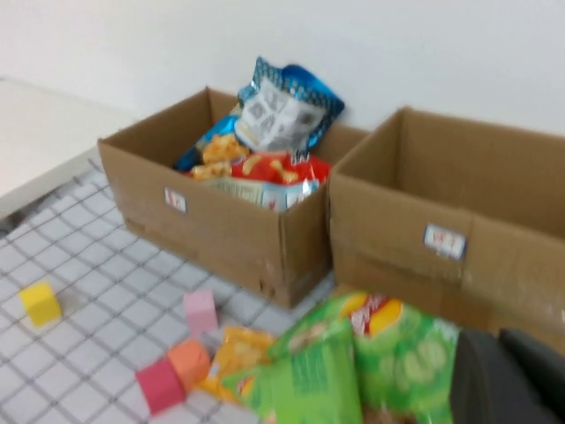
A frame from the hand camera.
Comparing the spot at 275,194 and the spot at 495,297, the smaller distance from the camera belongs to the spot at 495,297.
Comparing the spot at 544,266 and the yellow cube located at 40,303, the smaller distance from the camera belongs to the spot at 544,266.
Looking at the spot at 42,111 and the spot at 550,69, what sits nearer the lens is the spot at 550,69.
The range from the camera to the spot at 401,240 is 520 mm.
The spot at 125,280 is at a depth of 701 mm.
The yellow cube located at 40,303 and the spot at 275,194 are 306 mm apart.
